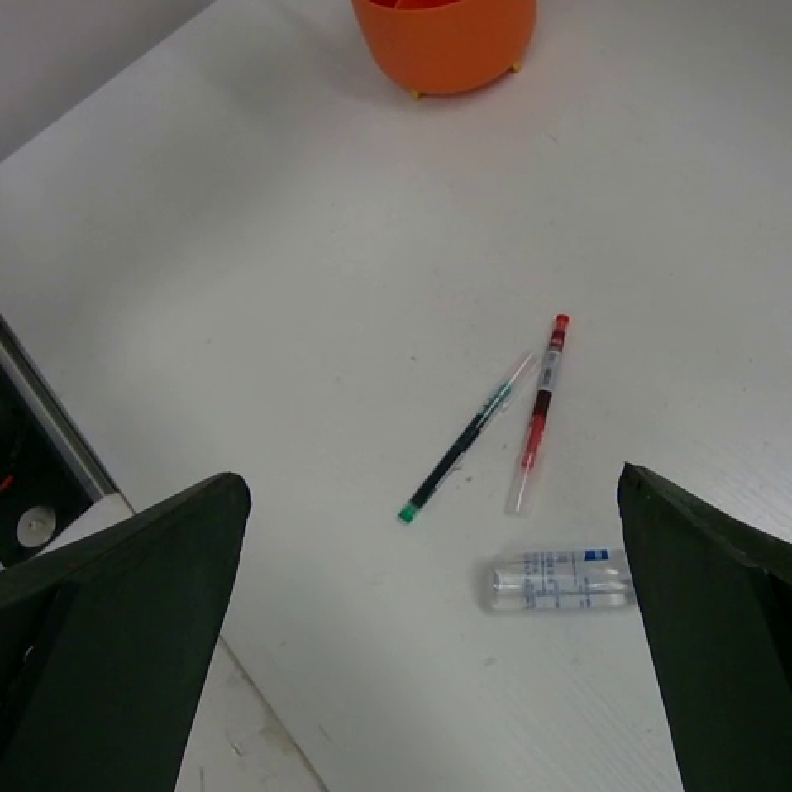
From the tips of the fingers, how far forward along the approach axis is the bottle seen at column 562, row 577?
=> 0.076 m.
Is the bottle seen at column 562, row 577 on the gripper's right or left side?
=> Right.
